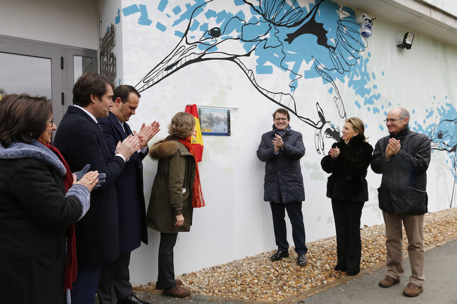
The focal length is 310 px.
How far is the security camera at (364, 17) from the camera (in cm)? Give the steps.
Endpoints: (355, 17), (370, 17)
Actual size ≈ 29.4 cm
Size in the image = 370 − 355 = 15 px
Distance from the camera = focal length × actual size ÷ size in the image = 310 × 29.4 ÷ 15 = 607.6 cm
